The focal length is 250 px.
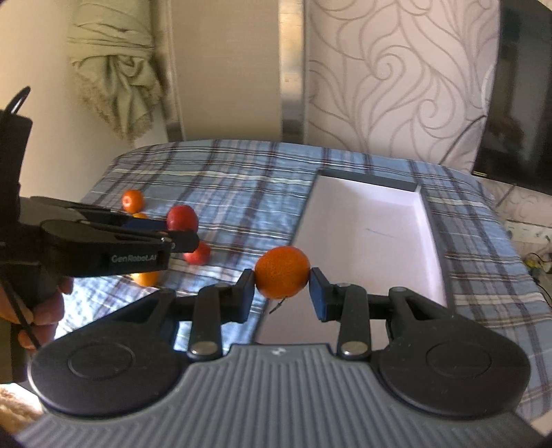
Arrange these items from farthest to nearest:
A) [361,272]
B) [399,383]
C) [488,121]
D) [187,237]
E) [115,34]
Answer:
1. [488,121]
2. [115,34]
3. [361,272]
4. [187,237]
5. [399,383]

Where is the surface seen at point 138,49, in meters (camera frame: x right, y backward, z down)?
(-0.342, -0.455, -0.392)

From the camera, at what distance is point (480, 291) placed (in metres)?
0.235

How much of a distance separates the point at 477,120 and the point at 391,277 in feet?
1.830

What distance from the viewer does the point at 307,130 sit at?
641 millimetres

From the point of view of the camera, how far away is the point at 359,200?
387mm

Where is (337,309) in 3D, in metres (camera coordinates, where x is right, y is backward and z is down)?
(0.022, -0.092, 0.038)

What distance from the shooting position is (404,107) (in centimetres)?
54.3

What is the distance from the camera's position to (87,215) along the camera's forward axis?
164 millimetres

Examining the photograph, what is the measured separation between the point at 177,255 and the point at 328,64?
522 millimetres

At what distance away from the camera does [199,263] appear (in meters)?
0.284

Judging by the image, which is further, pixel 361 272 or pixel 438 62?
pixel 438 62

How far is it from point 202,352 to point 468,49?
2.393ft

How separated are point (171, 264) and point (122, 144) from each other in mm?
566

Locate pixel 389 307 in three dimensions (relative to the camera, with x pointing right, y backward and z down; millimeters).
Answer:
(39, -81, 34)

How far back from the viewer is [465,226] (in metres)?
0.334

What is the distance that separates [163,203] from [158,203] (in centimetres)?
1.1

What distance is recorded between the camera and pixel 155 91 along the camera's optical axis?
0.550 m

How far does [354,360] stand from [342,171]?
361mm

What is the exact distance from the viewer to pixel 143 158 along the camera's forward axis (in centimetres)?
54.5

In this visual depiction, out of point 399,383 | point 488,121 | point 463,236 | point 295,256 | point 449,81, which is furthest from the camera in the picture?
point 449,81

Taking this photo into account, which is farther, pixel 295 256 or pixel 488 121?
pixel 488 121

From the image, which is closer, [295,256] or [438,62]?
[295,256]
